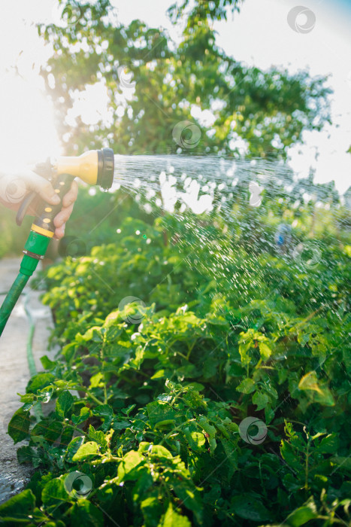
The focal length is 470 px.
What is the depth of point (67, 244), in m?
0.809
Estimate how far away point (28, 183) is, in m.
0.645
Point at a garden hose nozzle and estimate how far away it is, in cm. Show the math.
Pixel: (89, 167)
Endpoints: (53, 165), (113, 168)
Size in the image = √((113 − 53)² + (168 − 165)²) = 60 px
Physical size ≈ 8.6 cm
Depth = focal length × physical size ÷ size in the image = 470 × 8.6 ÷ 60 = 67.4 cm
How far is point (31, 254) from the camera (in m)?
0.662
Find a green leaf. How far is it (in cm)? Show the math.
Pixel: (19, 425)
Endpoints: (15, 443), (22, 409)
Size in the image = √((22 − 15)² + (443 − 409)²) = 35 px
Physical size ≈ 4.6 cm
Depth = focal length × physical size ÷ size in the image = 470 × 4.6 ÷ 35 = 61.8 cm
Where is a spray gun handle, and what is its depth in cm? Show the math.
Pixel: (52, 209)
Endpoints: (39, 233), (68, 174)
Size in the image = √((68 − 39)² + (233 − 174)²) = 66 px
Physical size ≈ 9.3 cm
Depth = focal length × physical size ÷ size in the image = 470 × 9.3 ÷ 66 = 66.2 cm
